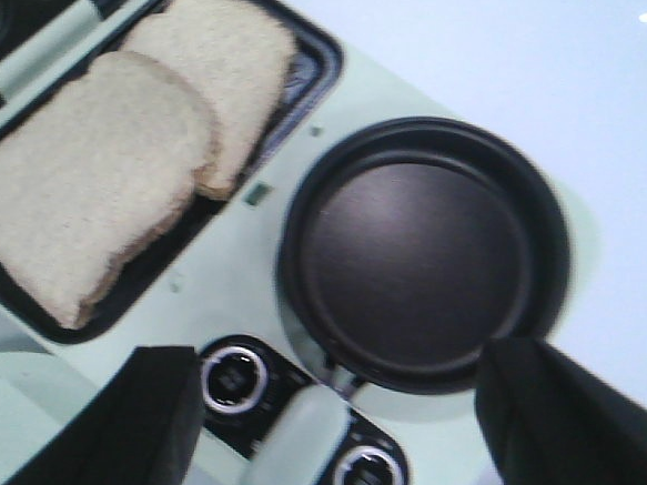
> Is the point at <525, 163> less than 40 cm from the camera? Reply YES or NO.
YES.
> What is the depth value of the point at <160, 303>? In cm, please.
About 29.8 cm.
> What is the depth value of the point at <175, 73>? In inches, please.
About 12.1 in.
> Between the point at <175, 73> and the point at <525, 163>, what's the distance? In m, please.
About 0.209 m.
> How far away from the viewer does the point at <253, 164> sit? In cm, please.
About 33.1 cm.
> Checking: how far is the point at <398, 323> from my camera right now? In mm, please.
About 308 mm.
